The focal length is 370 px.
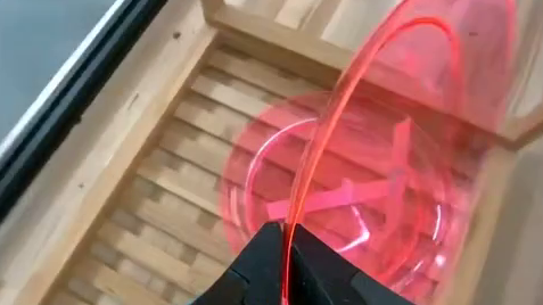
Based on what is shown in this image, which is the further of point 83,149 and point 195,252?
point 83,149

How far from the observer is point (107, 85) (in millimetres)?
300

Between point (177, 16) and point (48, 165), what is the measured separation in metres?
0.164

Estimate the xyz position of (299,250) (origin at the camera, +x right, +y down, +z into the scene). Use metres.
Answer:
(0.006, 0.022, 0.083)

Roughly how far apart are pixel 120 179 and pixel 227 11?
155 mm

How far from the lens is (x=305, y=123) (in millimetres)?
281

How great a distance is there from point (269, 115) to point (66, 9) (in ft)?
4.859

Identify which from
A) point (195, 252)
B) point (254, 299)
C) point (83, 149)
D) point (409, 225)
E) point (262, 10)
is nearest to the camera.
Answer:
point (254, 299)

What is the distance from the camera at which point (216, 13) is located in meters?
0.297

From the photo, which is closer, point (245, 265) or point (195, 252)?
point (245, 265)

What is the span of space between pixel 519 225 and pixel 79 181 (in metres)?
0.317

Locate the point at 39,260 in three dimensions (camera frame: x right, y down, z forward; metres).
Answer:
(-0.164, 0.076, 0.246)

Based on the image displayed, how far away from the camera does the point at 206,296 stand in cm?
6.2

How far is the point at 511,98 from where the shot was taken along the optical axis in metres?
0.296

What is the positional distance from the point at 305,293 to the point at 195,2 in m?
0.308

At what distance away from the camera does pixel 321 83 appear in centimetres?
29.2

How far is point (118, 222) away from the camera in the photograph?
25.3 centimetres

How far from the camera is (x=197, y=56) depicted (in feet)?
0.968

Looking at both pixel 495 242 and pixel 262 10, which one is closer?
pixel 495 242

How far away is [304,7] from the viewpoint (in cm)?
33.0

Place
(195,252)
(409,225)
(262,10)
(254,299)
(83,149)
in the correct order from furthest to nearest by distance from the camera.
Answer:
(262,10), (83,149), (195,252), (409,225), (254,299)

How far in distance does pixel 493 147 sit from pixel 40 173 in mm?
333

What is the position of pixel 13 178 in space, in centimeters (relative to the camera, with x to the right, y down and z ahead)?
(-18.8, 1.8, 25.7)
